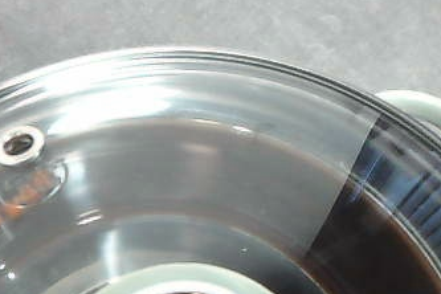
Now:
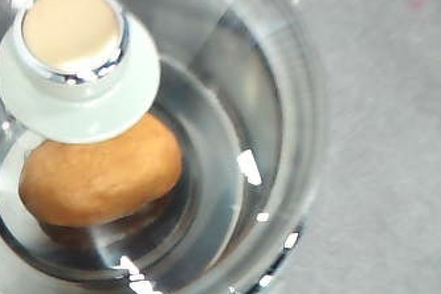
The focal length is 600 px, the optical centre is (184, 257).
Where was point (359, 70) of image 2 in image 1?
out of view
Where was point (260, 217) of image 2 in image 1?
out of view
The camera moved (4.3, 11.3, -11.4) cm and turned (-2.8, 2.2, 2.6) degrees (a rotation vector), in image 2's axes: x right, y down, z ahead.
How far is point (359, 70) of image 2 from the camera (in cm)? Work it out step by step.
In image 1: out of view, so can't triangulate
Depth: about 47.1 cm
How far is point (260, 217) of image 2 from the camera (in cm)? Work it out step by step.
In image 1: out of view, so can't triangulate
Depth: about 29.3 cm
